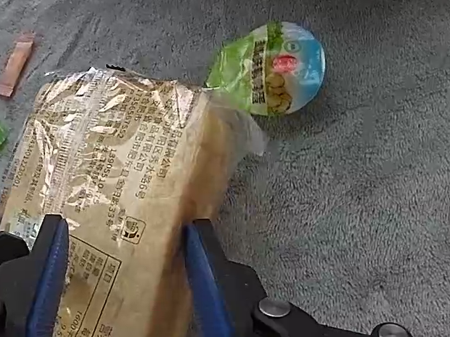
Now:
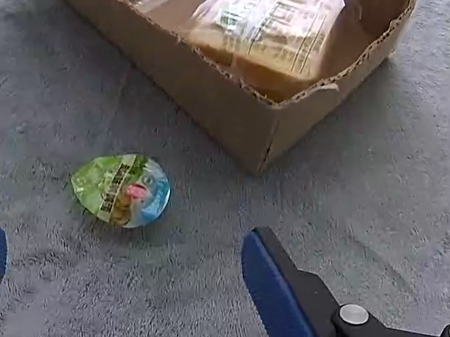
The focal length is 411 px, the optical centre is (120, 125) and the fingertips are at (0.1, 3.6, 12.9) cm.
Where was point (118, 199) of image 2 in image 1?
[268, 82]
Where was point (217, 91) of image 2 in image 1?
out of view
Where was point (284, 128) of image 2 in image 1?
out of view
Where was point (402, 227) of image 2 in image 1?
out of view
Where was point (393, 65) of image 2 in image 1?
out of view
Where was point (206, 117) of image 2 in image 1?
out of view
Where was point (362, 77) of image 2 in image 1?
out of view
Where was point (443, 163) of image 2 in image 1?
out of view
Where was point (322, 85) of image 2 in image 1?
out of view
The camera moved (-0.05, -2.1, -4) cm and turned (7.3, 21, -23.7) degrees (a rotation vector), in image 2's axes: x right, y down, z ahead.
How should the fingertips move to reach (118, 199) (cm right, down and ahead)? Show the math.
Same point in image 1: (268, 82)
Lens distortion: small
Without the rotation = (268, 82) rotated by (-7.3, -21, 23.7) degrees = (109, 164)
Parallax in y = 164 − 199 = -35 px
Pixels from centre = 164 − 125 = 39 px
Depth = (focal length × move down − pixels from centre × move ahead) / parallax = (411 × (-2.1) − 39 × (-4)) / (-35) = (-863.1 − (-156)) / (-35) = -707.1 / (-35) = 20.2 cm
Right of the camera = (x − centre x) × depth / focal length = (118 − 120) × 20.2 / 411 = -0.1 cm
Down from the camera = (y − centre y) × depth / focal length = (199 − 125) × 20.2 / 411 = 3.6 cm
Offset = (right, down, depth) − fingertips = (-0.1, 3.6, 20.2) − (0.1, 3.6, 12.9) = (-0.2, 0.0, 7.3) cm
Would closing now pinch that exact spot? no
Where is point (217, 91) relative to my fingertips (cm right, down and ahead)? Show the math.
Same point in image 1: out of view, so can't triangulate
Depth by eye ≈ 19.4 cm
Right of the camera = (x − centre x) × depth / focal length = (217 − 120) × 19.4 / 411 = 4.6 cm
Down from the camera = (y − centre y) × depth / focal length = (91 − 125) × 19.4 / 411 = -1.6 cm
Offset = (right, down, depth) − fingertips = (4.6, -1.6, 19.4) − (0.1, 3.6, 12.9) = (4.5, -5.2, 6.5) cm
Would closing now pinch that exact spot? no
